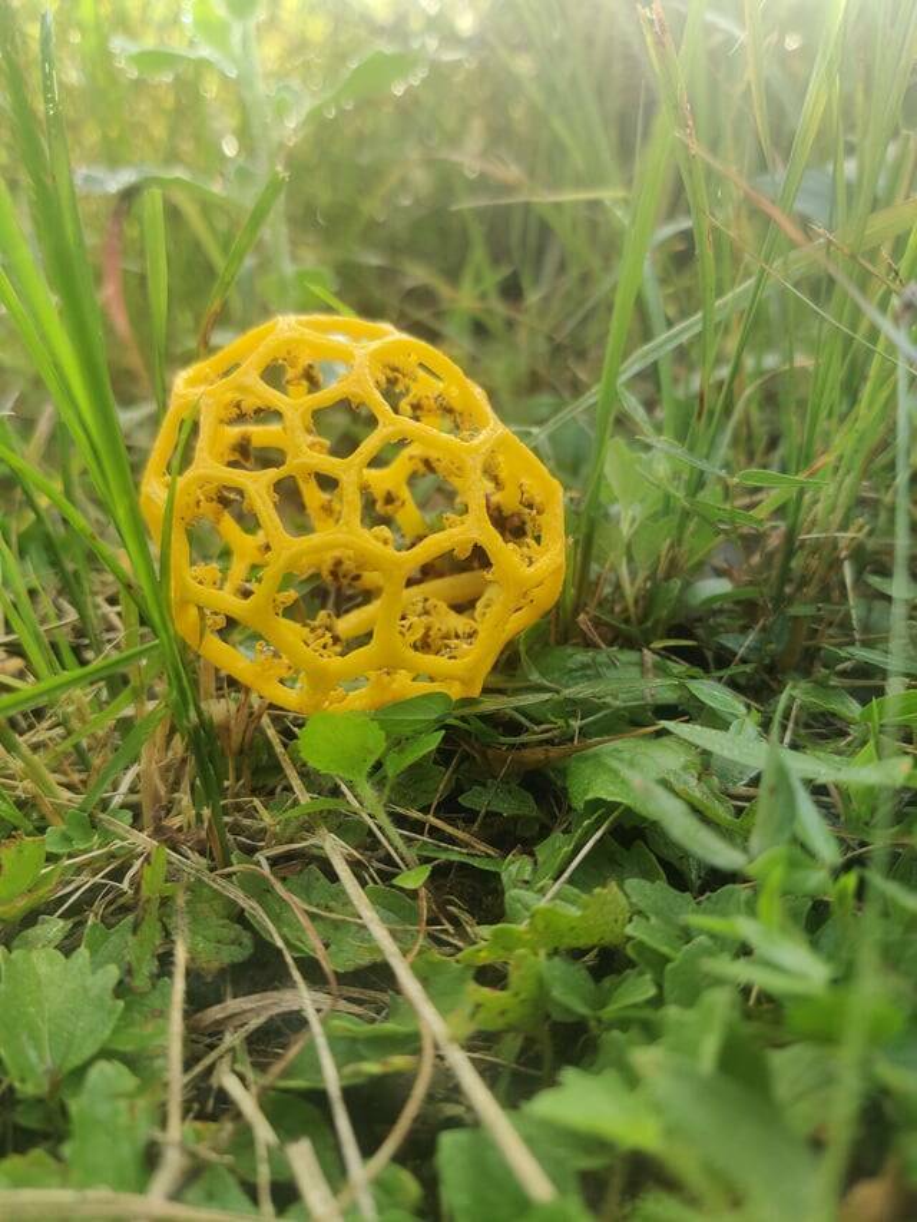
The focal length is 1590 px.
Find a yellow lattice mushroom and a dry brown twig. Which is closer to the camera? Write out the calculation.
Yellow lattice mushroom: pixel (348, 516), depth ≈ 29.7 cm
Dry brown twig: pixel (427, 1010), depth ≈ 24.9 cm
Depths: 24.9 < 29.7
Closer to the camera: dry brown twig
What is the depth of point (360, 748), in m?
0.282
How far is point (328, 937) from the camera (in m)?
0.275
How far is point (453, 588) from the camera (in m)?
0.343
